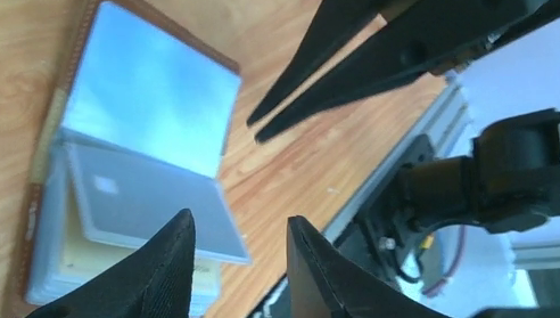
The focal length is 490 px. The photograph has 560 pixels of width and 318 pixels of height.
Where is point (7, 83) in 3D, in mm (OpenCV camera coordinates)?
(-117, -32, 202)

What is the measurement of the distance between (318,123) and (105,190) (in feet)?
0.730

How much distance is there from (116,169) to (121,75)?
4.3 centimetres

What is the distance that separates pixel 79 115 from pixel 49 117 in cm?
1.3

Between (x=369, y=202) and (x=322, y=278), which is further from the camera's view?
(x=369, y=202)

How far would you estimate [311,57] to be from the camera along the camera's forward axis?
0.609ft

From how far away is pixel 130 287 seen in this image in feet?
0.284

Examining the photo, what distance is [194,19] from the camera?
0.999ft

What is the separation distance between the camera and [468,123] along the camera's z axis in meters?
0.734

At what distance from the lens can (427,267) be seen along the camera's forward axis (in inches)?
19.80

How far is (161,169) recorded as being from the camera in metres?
0.240

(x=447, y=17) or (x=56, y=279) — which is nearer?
(x=447, y=17)

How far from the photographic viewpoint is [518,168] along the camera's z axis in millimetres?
396

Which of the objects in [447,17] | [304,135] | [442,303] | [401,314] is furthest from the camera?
[442,303]

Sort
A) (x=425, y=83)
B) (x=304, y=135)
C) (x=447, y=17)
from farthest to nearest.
(x=425, y=83), (x=304, y=135), (x=447, y=17)

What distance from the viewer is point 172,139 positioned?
0.804ft

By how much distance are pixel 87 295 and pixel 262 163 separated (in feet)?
0.821

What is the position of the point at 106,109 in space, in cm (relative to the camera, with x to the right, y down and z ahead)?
(-7.9, -2.2, 21.9)

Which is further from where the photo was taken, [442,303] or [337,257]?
[442,303]

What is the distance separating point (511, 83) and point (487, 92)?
34 millimetres

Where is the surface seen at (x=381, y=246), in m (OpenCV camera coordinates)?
(0.086, 0.075, 0.428)

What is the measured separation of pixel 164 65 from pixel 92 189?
71mm

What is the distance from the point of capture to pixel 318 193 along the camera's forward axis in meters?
0.379
